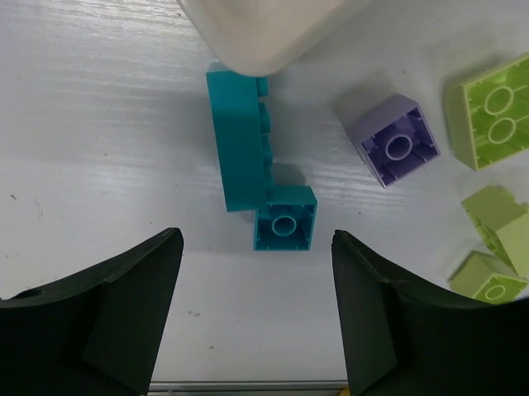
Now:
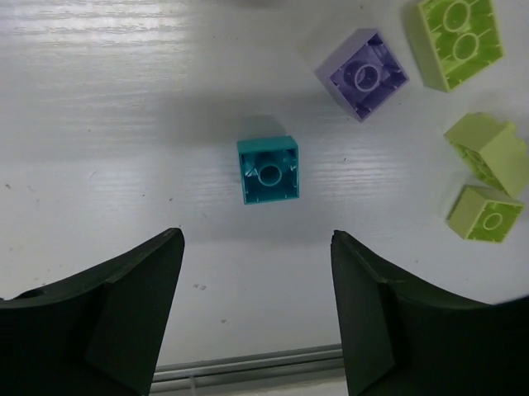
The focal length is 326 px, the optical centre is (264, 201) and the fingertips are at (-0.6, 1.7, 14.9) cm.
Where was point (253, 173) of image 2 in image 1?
[267, 216]
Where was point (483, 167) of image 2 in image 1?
[496, 241]
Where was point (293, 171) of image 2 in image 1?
[308, 222]
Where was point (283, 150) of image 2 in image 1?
[301, 205]
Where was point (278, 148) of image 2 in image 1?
[297, 203]
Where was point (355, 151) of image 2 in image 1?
[370, 207]
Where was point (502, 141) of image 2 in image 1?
[519, 225]
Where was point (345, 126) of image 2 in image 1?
[366, 183]
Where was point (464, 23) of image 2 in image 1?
[504, 108]
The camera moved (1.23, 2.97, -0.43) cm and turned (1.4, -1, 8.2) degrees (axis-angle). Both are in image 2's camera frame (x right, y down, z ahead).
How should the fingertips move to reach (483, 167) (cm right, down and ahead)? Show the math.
Match in image 1: (496, 241)
Lens distortion: small
Without the rotation = (496, 241) rotated by (-1.4, 1, -8.2) degrees = (509, 215)
Disparity in y = 215 - 167 = 48 px
Pixels from centre = 215 - 201 = 14 px
Depth = (focal length * move down - pixels from centre * move ahead) / disparity = (326 * 2.97 - 14 * (-0.43)) / 48 = (968.22 - (-6.02)) / 48 = 974.24 / 48 = 20.3 cm
Right of the camera: about 13.9 cm
Down from the camera: about -2.2 cm
Offset = (right, down, depth) - fingertips = (13.9, -2.2, 20.3) - (-0.6, 1.7, 14.9) = (14.5, -3.9, 5.4) cm
Between the fingers? no
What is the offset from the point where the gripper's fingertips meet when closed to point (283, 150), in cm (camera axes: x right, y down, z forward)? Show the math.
Match in image 1: (301, 205)
Lens distortion: small
Without the rotation = (301, 205) rotated by (-1.4, 1, -8.2) degrees = (308, 207)
Disparity in y = 207 - 150 = 57 px
Pixels from centre = 207 - 201 = 6 px
Depth = (focal length * move down - pixels from centre * move ahead) / disparity = (326 * 2.97 - 6 * (-0.43)) / 57 = (968.22 - (-2.58)) / 57 = 970.8 / 57 = 17.0 cm
Right of the camera = (x - centre x) * depth / focal length = (283 - 264) * 17.0 / 326 = 1.0 cm
Down from the camera = (y - centre y) * depth / focal length = (150 - 201) * 17.0 / 326 = -2.7 cm
Offset = (right, down, depth) - fingertips = (1.0, -2.7, 17.0) - (-0.6, 1.7, 14.9) = (1.6, -4.4, 2.1) cm
Between the fingers? no
